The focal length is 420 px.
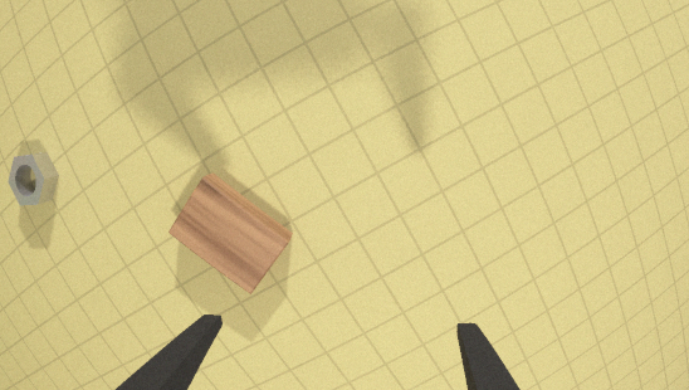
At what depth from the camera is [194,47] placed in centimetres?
22.4

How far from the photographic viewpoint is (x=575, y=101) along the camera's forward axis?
0.231 metres

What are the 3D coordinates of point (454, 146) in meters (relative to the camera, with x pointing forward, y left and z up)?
(0.236, -0.064, 0.028)

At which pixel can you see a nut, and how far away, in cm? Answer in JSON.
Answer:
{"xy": [24, 179], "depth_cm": 22.8}

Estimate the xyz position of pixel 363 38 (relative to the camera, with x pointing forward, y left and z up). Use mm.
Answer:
(224, -10, 89)

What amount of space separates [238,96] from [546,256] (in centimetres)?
21.8

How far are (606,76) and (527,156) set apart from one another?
0.270 feet

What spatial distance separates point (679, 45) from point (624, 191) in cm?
12.5

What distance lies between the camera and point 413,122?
23.3 cm

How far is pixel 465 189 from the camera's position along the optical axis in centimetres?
24.0

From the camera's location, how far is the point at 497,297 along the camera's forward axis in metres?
0.253

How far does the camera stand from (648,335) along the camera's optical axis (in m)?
0.264

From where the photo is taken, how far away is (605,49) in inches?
8.86

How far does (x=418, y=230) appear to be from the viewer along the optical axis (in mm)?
244

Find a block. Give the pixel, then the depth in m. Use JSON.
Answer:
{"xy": [230, 233], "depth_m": 0.222}
